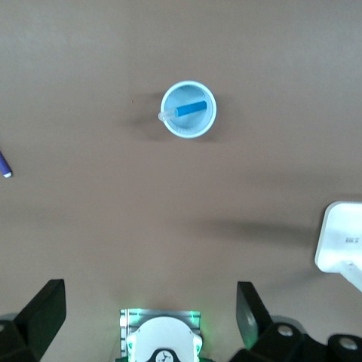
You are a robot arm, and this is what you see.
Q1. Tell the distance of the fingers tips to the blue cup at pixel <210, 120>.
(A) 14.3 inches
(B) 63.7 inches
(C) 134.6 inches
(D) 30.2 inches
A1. A

